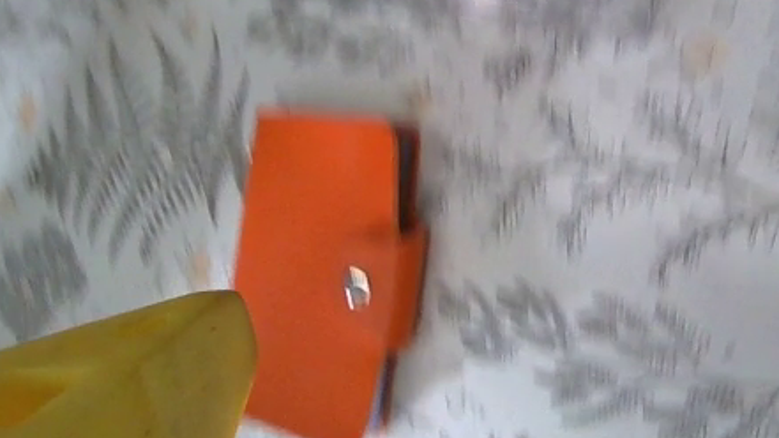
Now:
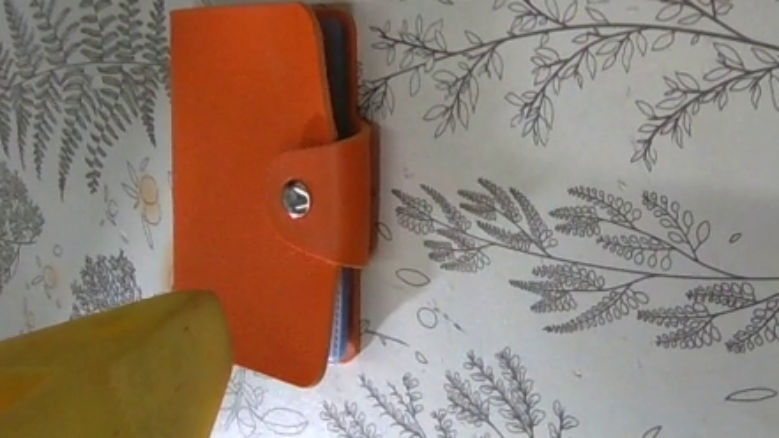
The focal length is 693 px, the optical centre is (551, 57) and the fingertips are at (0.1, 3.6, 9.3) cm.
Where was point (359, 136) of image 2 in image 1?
[416, 236]
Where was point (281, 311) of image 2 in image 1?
[327, 384]
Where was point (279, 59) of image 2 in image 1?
[356, 164]
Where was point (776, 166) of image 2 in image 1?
[766, 292]
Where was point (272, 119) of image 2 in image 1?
[341, 213]
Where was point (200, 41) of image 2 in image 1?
[283, 141]
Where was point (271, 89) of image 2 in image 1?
[344, 188]
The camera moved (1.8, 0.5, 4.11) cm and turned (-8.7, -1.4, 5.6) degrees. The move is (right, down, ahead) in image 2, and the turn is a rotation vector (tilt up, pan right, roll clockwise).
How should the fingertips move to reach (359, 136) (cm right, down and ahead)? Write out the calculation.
Same point in image 1: (416, 236)
Lens distortion: small
Corrected for the turn = (416, 236) rotated by (8.7, 1.4, -5.6) degrees = (449, 138)
Shift in x = 449 - 359 = 90 px
Pixels from centre = 449 - 551 = -102 px
Depth = (focal length * move right - pixels from centre * move ahead) / shift = (693 * 1.8 - (-102) * 4.11) / 90 = (1247.4 - (-419.22)) / 90 = 1666.62 / 90 = 18.5 cm
Right of the camera = (x - centre x) * depth / focal length = (359 - 551) * 18.5 / 693 = -5.1 cm
Down from the camera = (y - centre y) * depth / focal length = (136 - 57) * 18.5 / 693 = 2.1 cm
Offset = (right, down, depth) - fingertips = (-5.1, 2.1, 18.5) - (0.1, 3.6, 9.3) = (-5.2, -1.5, 9.2) cm
Between the fingers? no
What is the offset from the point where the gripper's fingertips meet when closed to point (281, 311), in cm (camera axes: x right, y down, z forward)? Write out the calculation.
Same point in image 1: (327, 384)
Lens distortion: small
Corrected for the turn = (327, 384) rotated by (8.7, 1.4, -5.6) degrees = (384, 279)
Shift in x = 384 - 281 = 103 px
Pixels from centre = 384 - 551 = -167 px
Depth = (focal length * move right - pixels from centre * move ahead) / shift = (693 * 1.8 - (-167) * 4.11) / 103 = (1247.4 - (-686.37)) / 103 = 1933.77 / 103 = 18.8 cm
Right of the camera = (x - centre x) * depth / focal length = (281 - 551) * 18.8 / 693 = -7.3 cm
Down from the camera = (y - centre y) * depth / focal length = (311 - 57) * 18.8 / 693 = 6.9 cm
Offset = (right, down, depth) - fingertips = (-7.3, 6.9, 18.8) - (0.1, 3.6, 9.3) = (-7.4, 3.3, 9.5) cm
Between the fingers? no
